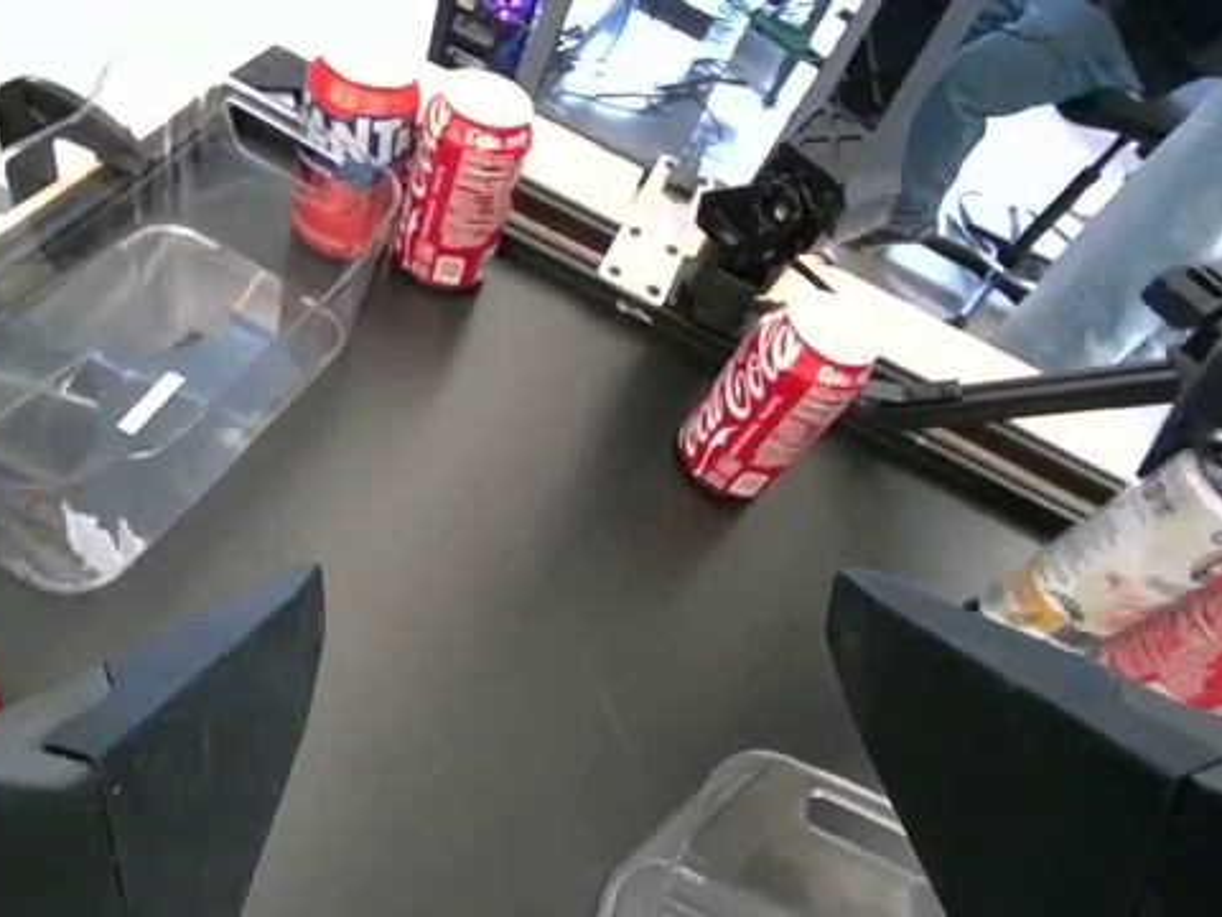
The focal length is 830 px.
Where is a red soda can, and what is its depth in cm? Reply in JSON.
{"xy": [790, 380], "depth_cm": 42.8}
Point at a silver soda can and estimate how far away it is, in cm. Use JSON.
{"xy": [1192, 518], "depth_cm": 38.9}
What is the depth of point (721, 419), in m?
0.47
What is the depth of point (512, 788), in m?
0.37
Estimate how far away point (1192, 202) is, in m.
1.58
